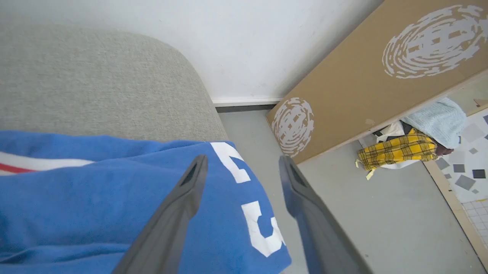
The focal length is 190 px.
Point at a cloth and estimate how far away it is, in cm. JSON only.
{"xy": [439, 120], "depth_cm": 63.3}
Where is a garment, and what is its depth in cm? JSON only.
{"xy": [412, 147], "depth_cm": 70.3}
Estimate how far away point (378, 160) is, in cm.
80.1
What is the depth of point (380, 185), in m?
0.839
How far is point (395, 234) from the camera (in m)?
0.734
